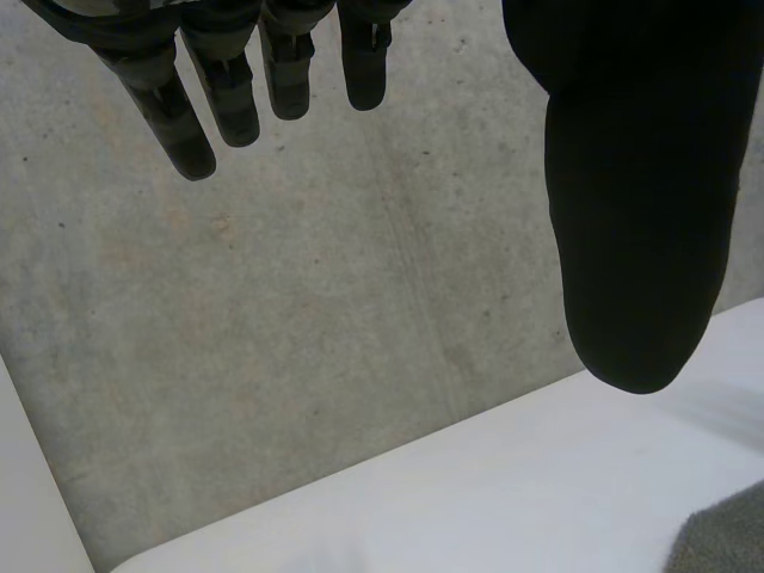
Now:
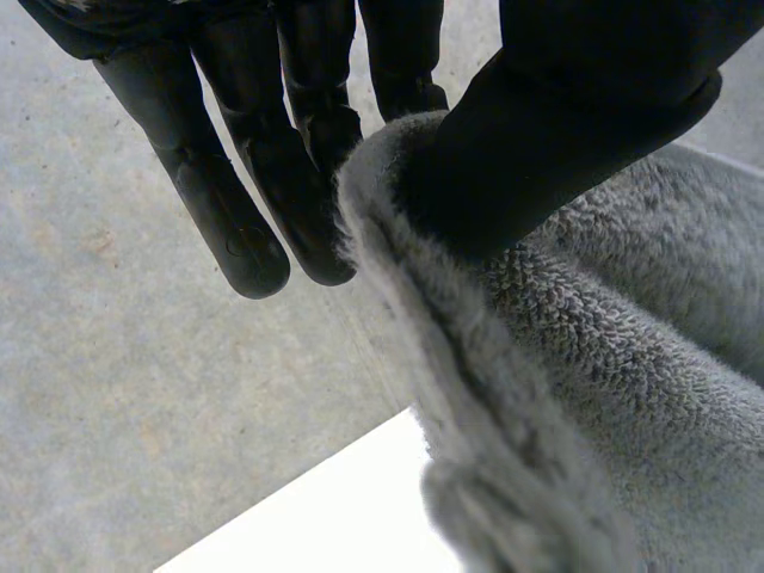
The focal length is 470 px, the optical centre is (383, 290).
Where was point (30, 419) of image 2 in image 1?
[143, 370]
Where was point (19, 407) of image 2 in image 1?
[136, 358]
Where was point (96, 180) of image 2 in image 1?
[225, 168]
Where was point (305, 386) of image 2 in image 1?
[377, 382]
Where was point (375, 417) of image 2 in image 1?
[436, 421]
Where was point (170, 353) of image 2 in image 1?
[265, 333]
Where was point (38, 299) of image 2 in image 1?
[163, 267]
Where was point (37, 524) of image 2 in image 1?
[137, 459]
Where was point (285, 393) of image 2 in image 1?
[359, 385]
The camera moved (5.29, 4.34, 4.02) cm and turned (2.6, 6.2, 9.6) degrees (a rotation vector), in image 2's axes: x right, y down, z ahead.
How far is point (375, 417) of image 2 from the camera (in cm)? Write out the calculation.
Match in image 1: (436, 421)
Lens distortion: small
With the camera's turn undone = (436, 421) rotated by (-2.6, -6.2, -9.6) degrees = (408, 436)
Disparity in x = 408 - 375 = 33 px
Pixels from centre = 408 - 383 = 25 px
Depth = (focal length × move right - pixels from centre × move ahead) / disparity = (470 × 5.29 - 25 × 4.02) / 33 = (2486.3 - 100.5) / 33 = 2385.8 / 33 = 72.3 cm
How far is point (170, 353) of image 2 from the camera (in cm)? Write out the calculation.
Match in image 1: (265, 333)
Lens distortion: small
With the camera's turn undone = (265, 333) rotated by (-2.6, -6.2, -9.6) degrees = (220, 381)
Disparity in x = 220 - 170 = 50 px
Pixels from centre = 220 - 383 = -163 px
Depth = (focal length × move right - pixels from centre × move ahead) / disparity = (470 × 5.29 - (-163) × 4.02) / 50 = (2486.3 - (-655.26)) / 50 = 3141.56 / 50 = 62.8 cm
